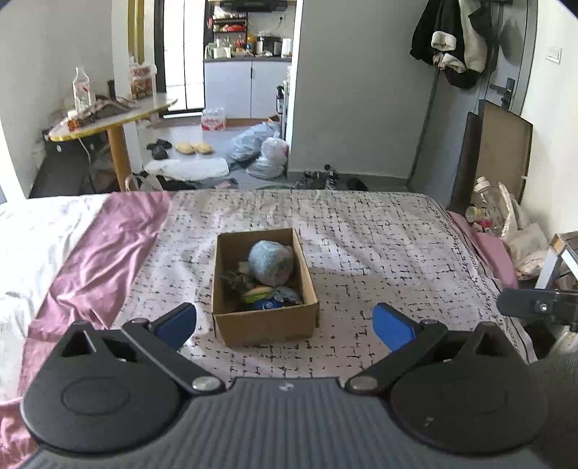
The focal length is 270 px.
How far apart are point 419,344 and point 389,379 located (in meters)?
0.025

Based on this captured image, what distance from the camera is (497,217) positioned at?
790 mm

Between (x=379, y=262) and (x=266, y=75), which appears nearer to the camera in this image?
(x=379, y=262)

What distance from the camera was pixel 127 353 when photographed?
7.6cm

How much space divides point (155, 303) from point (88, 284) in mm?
201

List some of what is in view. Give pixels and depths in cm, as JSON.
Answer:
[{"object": "mauve satin sheet", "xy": [105, 249], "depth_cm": 60.7}, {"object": "bed", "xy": [379, 238], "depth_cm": 70.4}, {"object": "open cardboard box", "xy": [266, 325], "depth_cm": 39.7}, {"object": "fluffy pale-blue ball", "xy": [271, 262], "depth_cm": 48.7}]

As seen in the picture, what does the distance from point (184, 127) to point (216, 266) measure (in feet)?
9.034

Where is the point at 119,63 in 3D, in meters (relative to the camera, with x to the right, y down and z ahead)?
(-1.098, -1.172, 1.221)

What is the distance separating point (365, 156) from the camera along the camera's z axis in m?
1.780

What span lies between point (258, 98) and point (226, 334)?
2.704 m

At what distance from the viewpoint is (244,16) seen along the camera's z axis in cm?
218.6

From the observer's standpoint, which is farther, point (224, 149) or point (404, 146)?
point (224, 149)

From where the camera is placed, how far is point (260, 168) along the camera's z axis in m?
1.809

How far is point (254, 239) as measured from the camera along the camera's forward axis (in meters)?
0.546

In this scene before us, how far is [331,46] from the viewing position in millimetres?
1266

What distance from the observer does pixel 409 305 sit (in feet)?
1.738

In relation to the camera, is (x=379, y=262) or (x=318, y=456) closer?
(x=318, y=456)

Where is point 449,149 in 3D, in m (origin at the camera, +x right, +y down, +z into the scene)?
(1.016, -0.575, 1.386)
